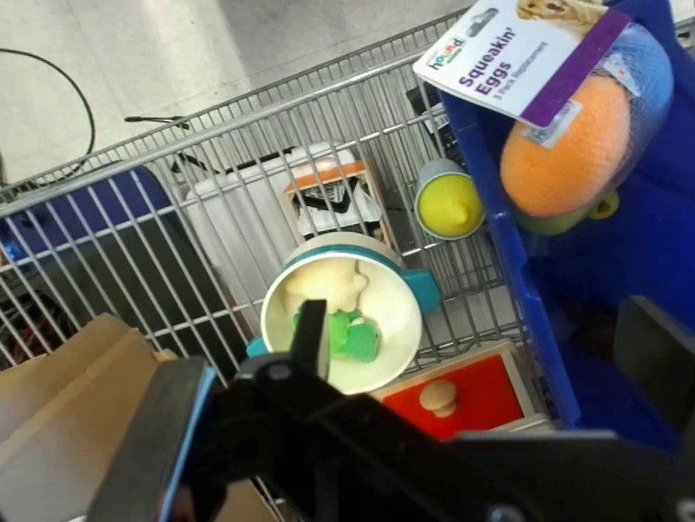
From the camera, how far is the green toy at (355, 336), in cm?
Estimated at 44.4 cm.
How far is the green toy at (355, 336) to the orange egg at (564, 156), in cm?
roughly 24.5 cm
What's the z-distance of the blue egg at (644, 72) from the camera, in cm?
Depth: 26.4 cm.
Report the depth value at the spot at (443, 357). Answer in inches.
Looks like 18.9 in.
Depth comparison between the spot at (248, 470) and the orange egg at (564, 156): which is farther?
That would be the orange egg at (564, 156).
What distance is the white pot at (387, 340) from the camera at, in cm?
Around 45.0 cm.
